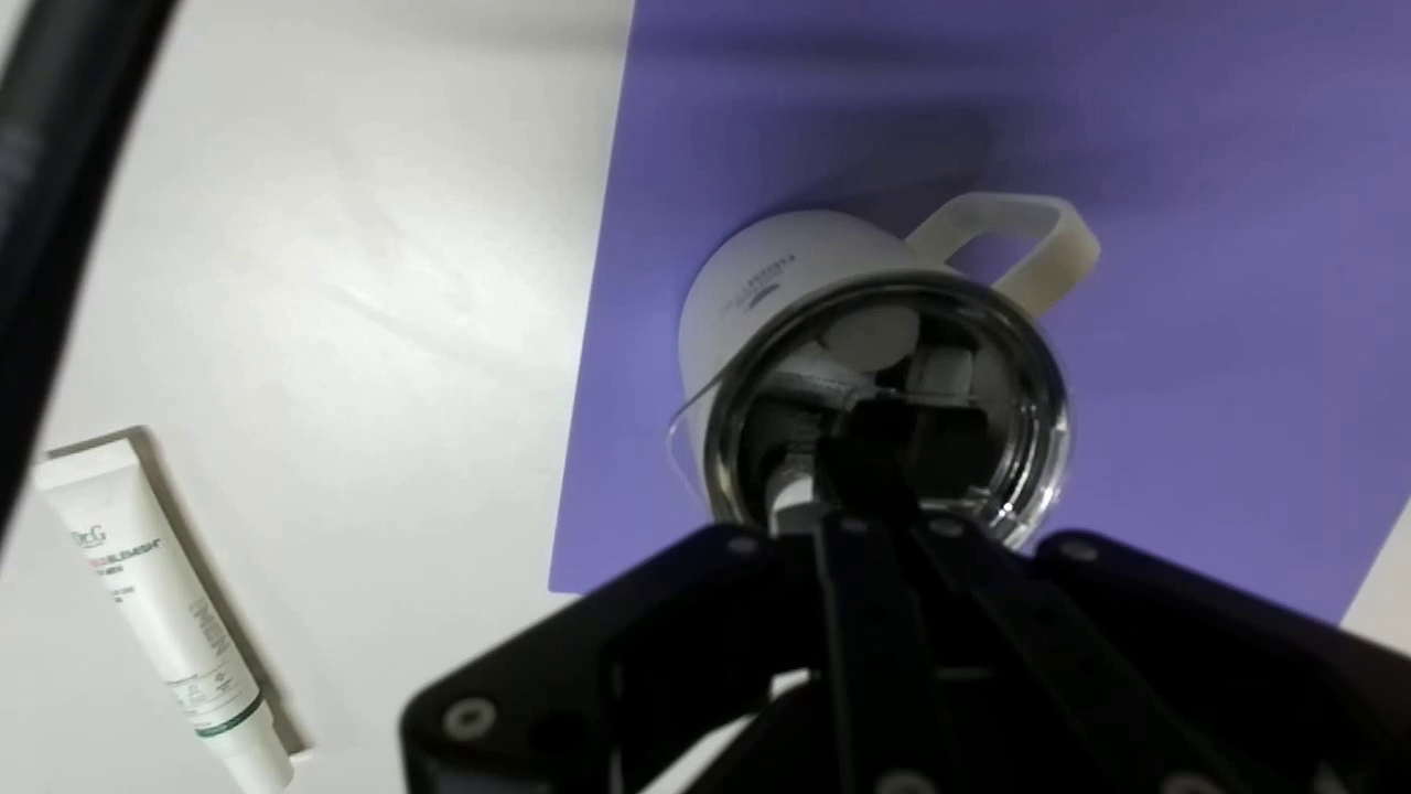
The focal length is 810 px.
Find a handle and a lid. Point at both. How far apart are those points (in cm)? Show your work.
Handle: pixel (1045, 274), depth ≈ 18.8 cm
Lid: pixel (952, 398), depth ≈ 18.8 cm
Offset in the image plane ≈ 3.6 cm
Depth offset = 18.8 - 18.8 = 0.0 cm
Straight-line distance = √(offset in the image plane² + depth offset²) = √(3.6² + 0.0²) = 3.6 cm
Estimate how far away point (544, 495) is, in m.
0.288
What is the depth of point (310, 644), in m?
0.302
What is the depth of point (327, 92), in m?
0.235
